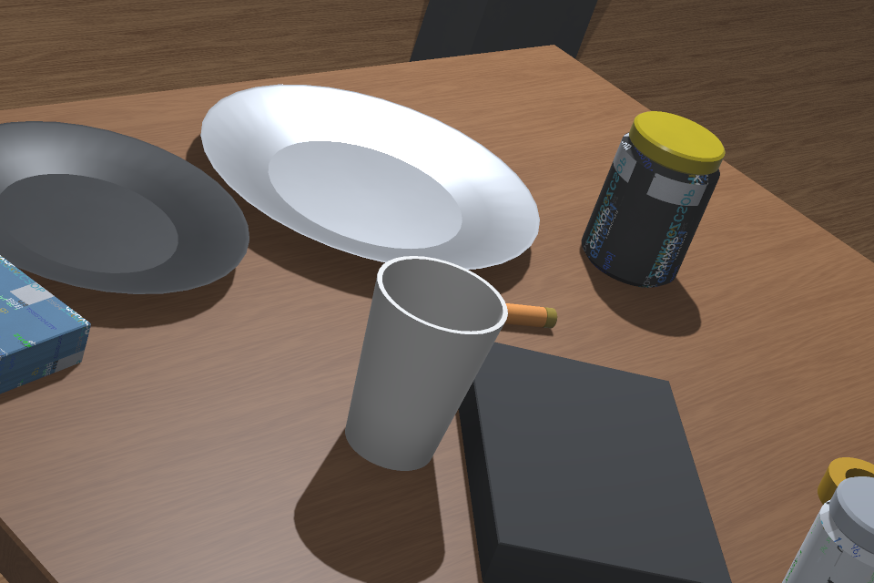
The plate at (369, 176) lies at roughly 142 cm from the camera.
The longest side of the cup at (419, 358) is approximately 13 cm.
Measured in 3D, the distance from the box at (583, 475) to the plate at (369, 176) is 39 cm.
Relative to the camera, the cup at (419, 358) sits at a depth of 106 cm.
